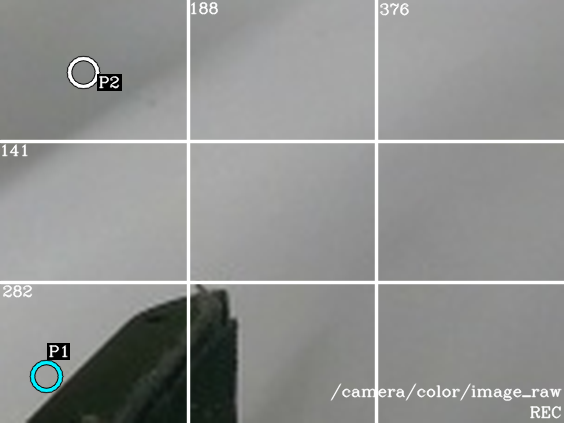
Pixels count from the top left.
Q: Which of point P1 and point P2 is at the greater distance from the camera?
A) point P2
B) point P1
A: A
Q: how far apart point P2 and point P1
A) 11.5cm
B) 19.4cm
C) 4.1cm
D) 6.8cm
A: A
